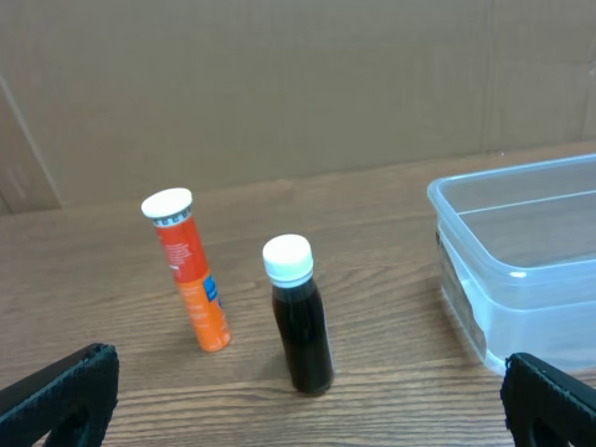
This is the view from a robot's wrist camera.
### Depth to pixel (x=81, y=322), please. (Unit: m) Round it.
0.40 metres.

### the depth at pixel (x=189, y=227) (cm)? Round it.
28 centimetres.

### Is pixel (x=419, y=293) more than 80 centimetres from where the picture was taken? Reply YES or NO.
NO.

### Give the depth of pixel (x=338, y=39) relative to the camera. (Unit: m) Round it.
0.53 metres.

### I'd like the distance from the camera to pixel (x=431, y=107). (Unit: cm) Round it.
58 centimetres.

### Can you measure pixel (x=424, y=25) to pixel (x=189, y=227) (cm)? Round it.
43 centimetres.

